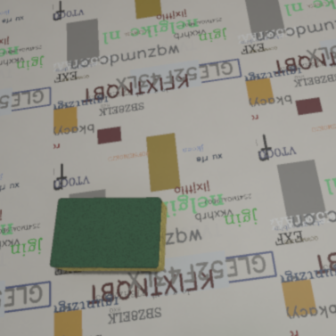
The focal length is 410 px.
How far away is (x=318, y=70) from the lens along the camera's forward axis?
1.479 ft

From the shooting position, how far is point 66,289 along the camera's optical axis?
417mm

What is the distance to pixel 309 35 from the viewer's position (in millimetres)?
467

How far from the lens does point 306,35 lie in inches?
18.42

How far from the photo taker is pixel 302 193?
1.342 ft

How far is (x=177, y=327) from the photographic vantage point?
38.8 centimetres

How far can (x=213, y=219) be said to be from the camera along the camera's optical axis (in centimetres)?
41.6

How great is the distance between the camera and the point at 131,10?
51.7cm

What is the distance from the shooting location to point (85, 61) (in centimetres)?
50.3

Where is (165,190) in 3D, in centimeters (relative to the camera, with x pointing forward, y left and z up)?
(43.4, 0.2, -2.3)
